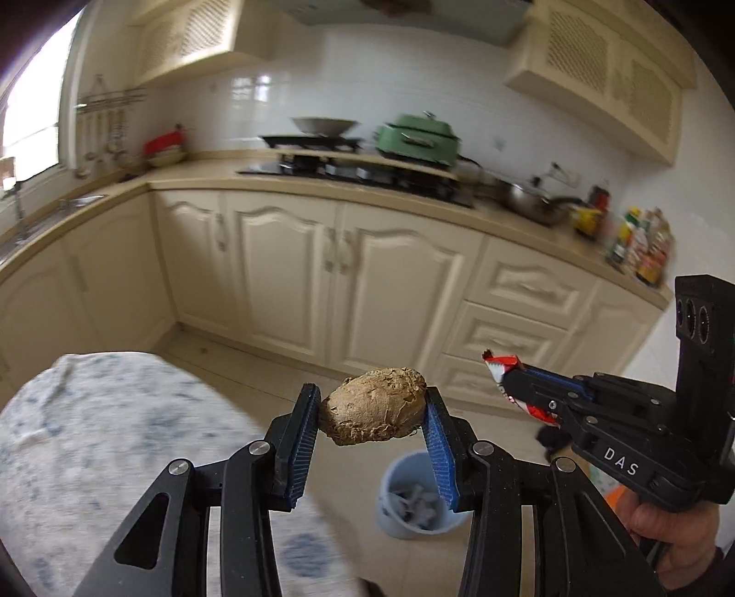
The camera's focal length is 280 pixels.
> Estimate how far from the lens the point at (420, 495) is. Use millimeters. A rough figure will do.
736 mm
> Kindly provide the distance between the point at (331, 157) and the point at (409, 131). Use millimeters. A rough figure will do.
234 mm
> How far does the point at (426, 137) lie from the point of view of this shot, in millimeters? A rough figure will do.
626 mm
> Need depth of the point at (409, 131) from the camera. Use millimeters. A rough figure will do.
639 mm
> Could you tell me how far apart the point at (340, 504) and the point at (145, 331) really are, in millimeters? A rough figure will do.
1011 mm
> depth of the point at (145, 331)
Use millimeters. A rough figure will do.
940 mm
> Estimate how far the point at (329, 133) lies from the point at (420, 495) in the physical scene. Use millimeters. A rough figure will do.
1098 mm
> Work out how far the point at (331, 157) is from the camera's viewpoint. Use millimeters. A rough figure will do.
729 mm
